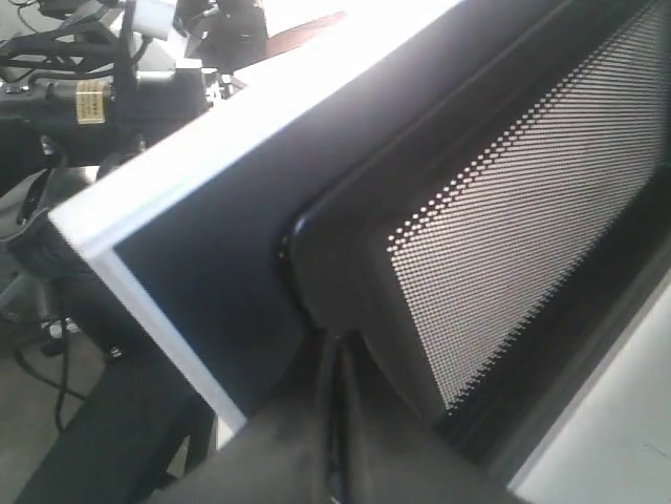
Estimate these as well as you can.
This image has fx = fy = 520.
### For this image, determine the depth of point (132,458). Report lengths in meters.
About 0.376 m.

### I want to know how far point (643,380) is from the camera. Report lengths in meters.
Around 0.307 m.

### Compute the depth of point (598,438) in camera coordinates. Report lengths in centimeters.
I'd estimate 29.2 cm.

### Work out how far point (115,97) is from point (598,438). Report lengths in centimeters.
I get 36.2 cm.

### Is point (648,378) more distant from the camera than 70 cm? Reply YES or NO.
NO

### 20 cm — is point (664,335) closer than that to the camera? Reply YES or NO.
NO

